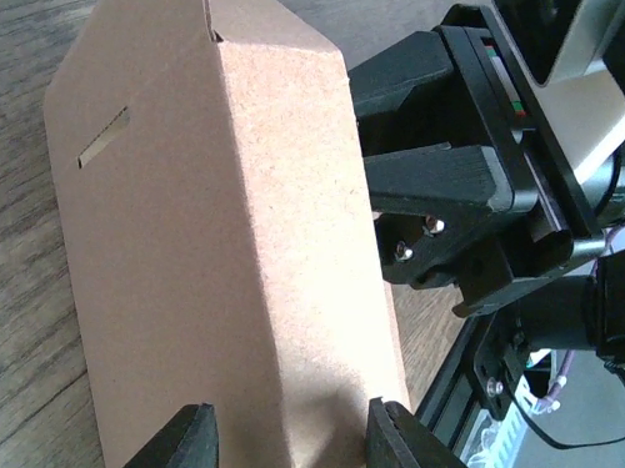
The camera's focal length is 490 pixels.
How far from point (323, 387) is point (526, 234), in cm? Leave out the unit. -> 9.7
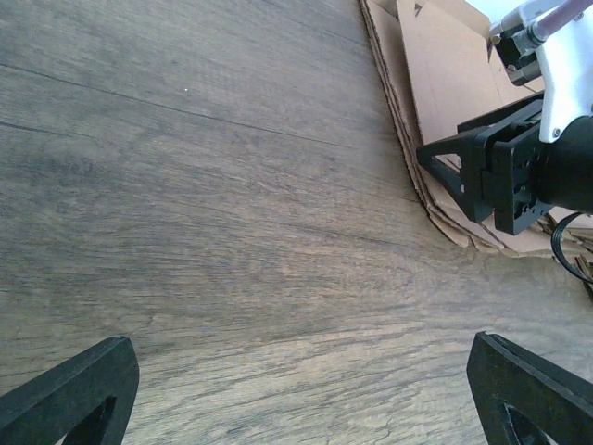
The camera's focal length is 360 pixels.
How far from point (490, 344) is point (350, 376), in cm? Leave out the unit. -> 14.0
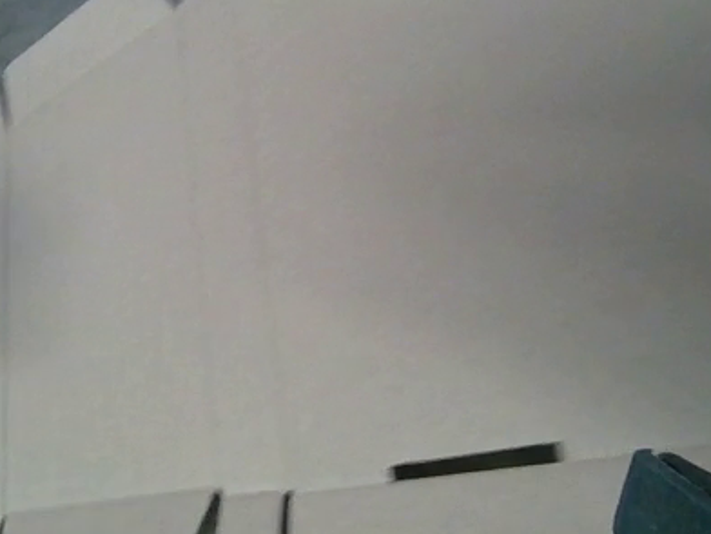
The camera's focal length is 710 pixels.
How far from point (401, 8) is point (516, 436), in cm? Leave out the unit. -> 14.3
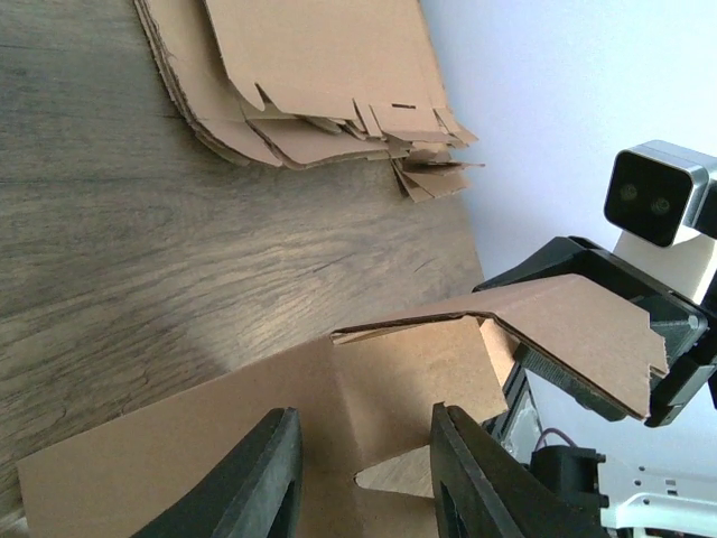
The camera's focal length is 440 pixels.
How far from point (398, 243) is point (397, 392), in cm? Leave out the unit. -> 43.8
